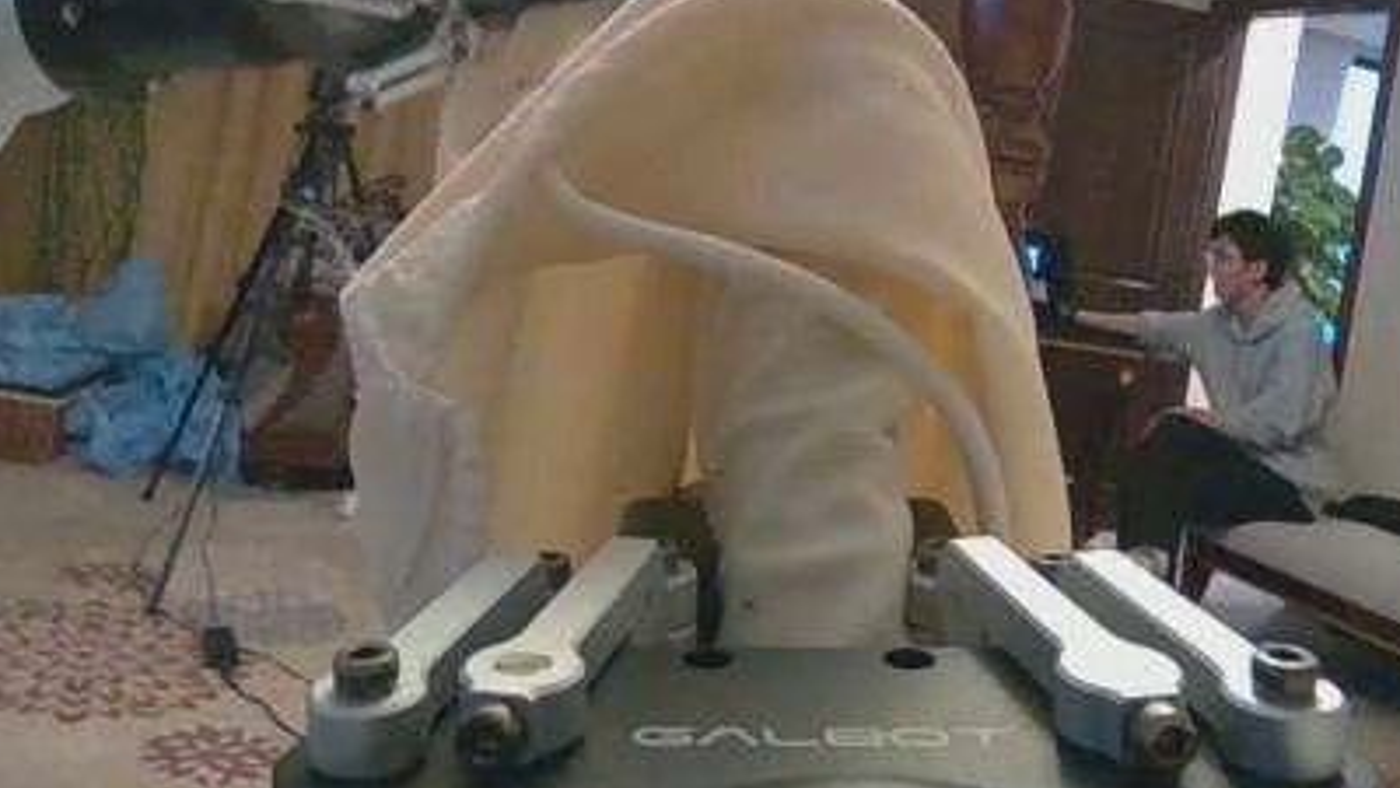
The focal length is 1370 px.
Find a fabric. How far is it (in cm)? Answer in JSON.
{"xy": [1265, 362], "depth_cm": 378.4}
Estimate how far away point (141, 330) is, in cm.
394.9
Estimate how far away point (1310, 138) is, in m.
4.88
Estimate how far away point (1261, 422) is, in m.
3.77
